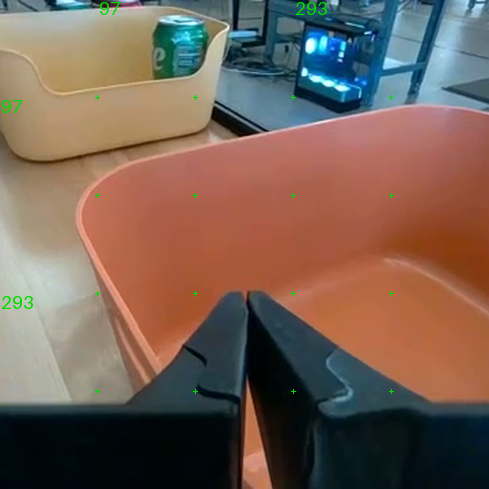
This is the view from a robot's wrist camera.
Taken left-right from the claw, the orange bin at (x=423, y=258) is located 16 cm to the right.
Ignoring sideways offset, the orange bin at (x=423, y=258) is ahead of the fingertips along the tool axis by 21 cm.
